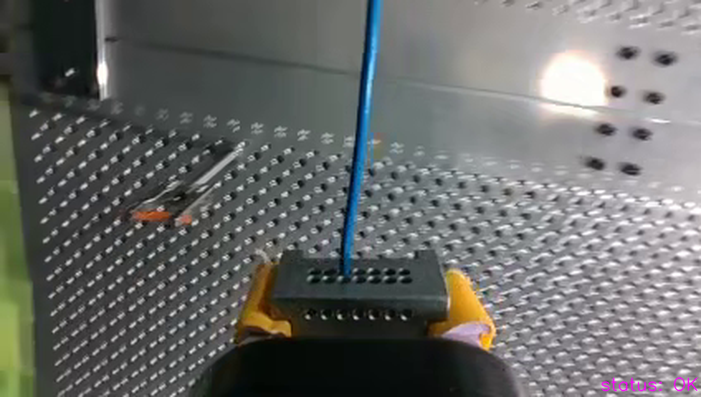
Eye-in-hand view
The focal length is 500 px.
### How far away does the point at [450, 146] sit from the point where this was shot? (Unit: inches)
I'd estimate 16.6 inches.

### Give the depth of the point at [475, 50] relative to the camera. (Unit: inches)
Estimated at 15.6 inches.

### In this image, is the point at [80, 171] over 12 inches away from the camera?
Yes.

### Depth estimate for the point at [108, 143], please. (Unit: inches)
I'd estimate 17.1 inches.

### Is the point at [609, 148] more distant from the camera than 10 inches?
Yes.

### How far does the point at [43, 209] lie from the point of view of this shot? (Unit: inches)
It's about 18.0 inches away.

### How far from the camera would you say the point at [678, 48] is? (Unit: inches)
Estimated at 15.3 inches.

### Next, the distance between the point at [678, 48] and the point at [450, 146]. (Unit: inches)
Around 7.4 inches, point to point.

